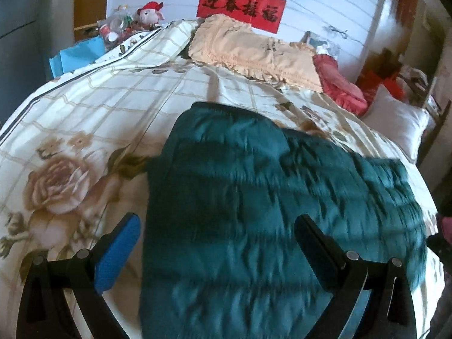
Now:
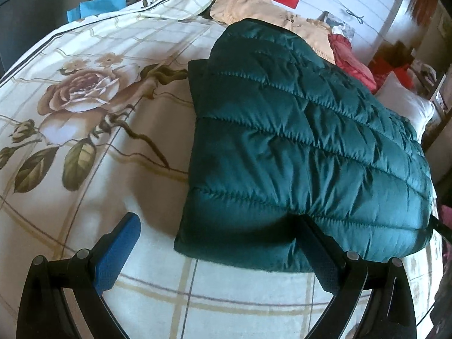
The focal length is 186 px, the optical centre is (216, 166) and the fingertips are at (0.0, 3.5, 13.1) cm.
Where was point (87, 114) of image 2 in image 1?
[65, 217]
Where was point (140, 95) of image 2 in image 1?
[106, 201]
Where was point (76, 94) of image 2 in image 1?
[53, 189]
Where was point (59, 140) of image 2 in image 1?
[48, 244]
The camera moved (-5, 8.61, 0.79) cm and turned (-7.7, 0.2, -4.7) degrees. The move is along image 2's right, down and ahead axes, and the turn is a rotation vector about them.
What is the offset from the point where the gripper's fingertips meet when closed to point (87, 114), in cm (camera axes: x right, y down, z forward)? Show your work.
In image 1: (65, 217)
Lens distortion: too large to triangulate
Estimated depth ~ 17.0 cm
Right of the camera ~ -15.0 cm
Down from the camera ~ -6.0 cm
From the fingertips = (right, down, depth) - fingertips = (-15.0, -6.0, 17.0) - (0.0, 3.5, 13.1) = (-15.0, -9.5, 3.9) cm
Between the fingers? no
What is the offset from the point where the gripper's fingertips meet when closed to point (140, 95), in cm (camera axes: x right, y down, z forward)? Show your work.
In image 1: (106, 201)
Lens distortion: too large to triangulate
Estimated depth ~ 19.8 cm
Right of the camera ~ -9.2 cm
Down from the camera ~ -8.4 cm
From the fingertips = (right, down, depth) - fingertips = (-9.2, -8.4, 19.8) - (0.0, 3.5, 13.1) = (-9.2, -11.9, 6.7) cm
Between the fingers? no
